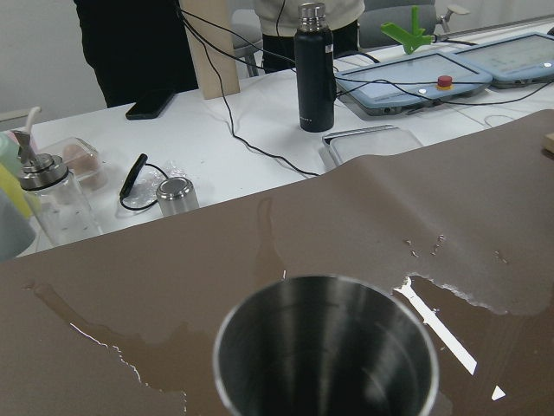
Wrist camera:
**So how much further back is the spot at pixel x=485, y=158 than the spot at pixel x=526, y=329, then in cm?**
18.7 cm

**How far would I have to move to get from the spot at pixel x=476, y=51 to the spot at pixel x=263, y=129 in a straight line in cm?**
60.6 cm

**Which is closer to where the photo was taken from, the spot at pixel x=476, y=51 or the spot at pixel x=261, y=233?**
the spot at pixel x=261, y=233

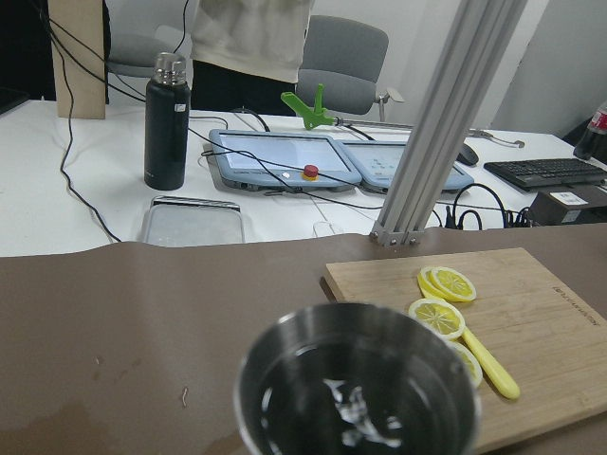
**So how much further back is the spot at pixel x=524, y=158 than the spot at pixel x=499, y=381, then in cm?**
95.1 cm

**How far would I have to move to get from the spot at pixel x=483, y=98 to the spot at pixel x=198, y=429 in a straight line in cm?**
45.2 cm

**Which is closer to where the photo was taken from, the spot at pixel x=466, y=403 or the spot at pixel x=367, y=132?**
the spot at pixel x=466, y=403

